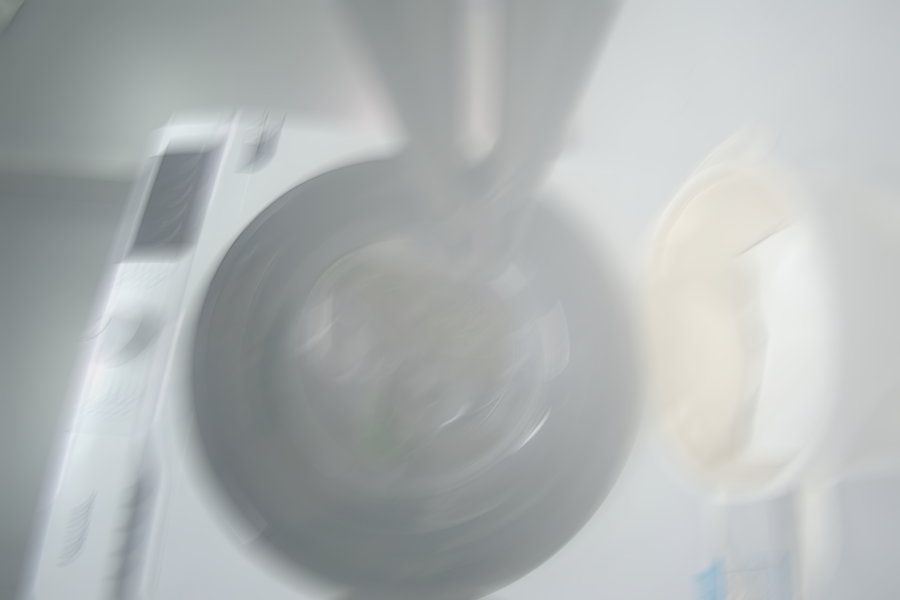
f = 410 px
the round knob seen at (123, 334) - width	53 millimeters
